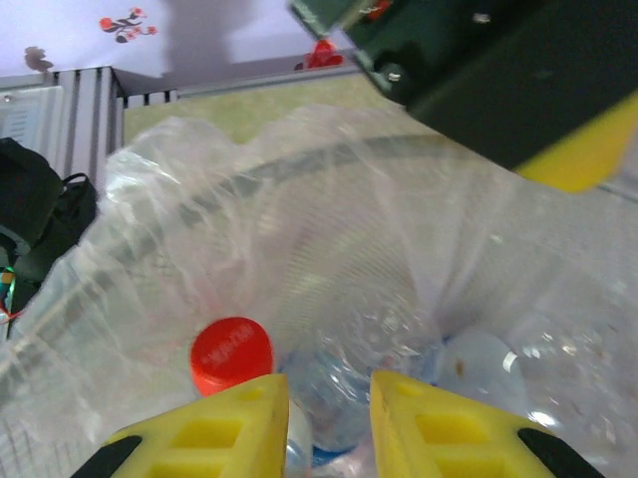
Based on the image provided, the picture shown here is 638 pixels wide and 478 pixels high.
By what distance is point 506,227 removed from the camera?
14.7 cm

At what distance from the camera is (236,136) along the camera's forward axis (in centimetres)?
51.0

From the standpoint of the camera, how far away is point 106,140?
498 mm

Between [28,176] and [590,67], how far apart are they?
369 millimetres

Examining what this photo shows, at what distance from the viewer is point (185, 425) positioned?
2.72 inches

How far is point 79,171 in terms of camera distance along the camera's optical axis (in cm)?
47.4

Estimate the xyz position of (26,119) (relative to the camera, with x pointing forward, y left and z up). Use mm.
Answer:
(515, 396, 161)

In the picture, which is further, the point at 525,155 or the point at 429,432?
the point at 525,155

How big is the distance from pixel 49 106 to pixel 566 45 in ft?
2.064

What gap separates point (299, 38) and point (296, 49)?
18mm

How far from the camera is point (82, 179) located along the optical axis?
467 millimetres

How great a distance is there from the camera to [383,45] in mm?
104

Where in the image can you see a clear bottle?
(364, 382)

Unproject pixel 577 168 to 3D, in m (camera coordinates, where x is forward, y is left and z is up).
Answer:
(0.114, -0.076, 0.021)

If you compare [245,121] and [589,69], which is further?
[245,121]

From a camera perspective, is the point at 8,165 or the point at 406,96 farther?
the point at 8,165

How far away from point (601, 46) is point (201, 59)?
2.001 ft

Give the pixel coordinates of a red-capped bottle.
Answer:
(231,355)

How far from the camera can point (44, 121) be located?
512mm
